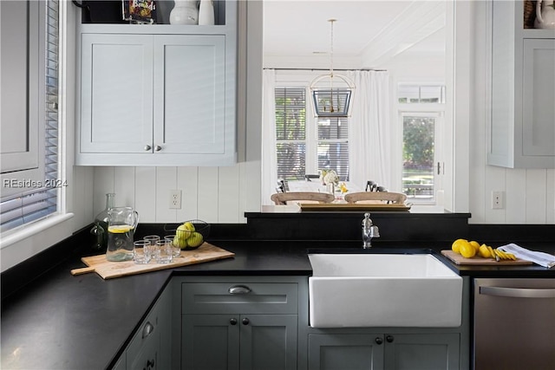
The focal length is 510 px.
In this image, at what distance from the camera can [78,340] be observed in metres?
1.35

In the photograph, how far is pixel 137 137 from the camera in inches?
94.9

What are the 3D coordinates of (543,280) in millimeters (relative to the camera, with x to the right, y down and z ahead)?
(1121, 402, 2137)

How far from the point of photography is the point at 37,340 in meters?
1.34

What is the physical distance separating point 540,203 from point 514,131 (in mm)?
570

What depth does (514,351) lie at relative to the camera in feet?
6.97

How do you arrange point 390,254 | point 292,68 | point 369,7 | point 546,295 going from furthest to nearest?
point 292,68
point 369,7
point 390,254
point 546,295

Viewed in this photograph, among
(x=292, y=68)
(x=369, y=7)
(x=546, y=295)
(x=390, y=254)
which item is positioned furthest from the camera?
(x=292, y=68)

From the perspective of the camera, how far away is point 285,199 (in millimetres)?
3912

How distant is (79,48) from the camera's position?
7.85ft

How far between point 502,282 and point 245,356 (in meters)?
1.12

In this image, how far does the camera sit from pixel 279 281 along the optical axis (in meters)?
2.14

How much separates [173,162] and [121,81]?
17.8 inches

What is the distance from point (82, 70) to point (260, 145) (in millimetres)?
952

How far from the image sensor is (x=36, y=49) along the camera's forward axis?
1.35 m

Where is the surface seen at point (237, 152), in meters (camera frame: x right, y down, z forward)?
(-0.21, -0.17, 2.62)

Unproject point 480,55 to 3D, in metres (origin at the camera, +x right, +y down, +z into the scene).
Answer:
(1.11, -0.71, 2.77)

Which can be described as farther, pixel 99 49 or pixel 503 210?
pixel 503 210

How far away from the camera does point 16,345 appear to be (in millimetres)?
1308

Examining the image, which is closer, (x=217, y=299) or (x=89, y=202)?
(x=217, y=299)

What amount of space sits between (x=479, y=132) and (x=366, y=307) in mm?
1308

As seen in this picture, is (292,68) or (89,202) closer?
(89,202)

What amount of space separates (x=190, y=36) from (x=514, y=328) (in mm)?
1940
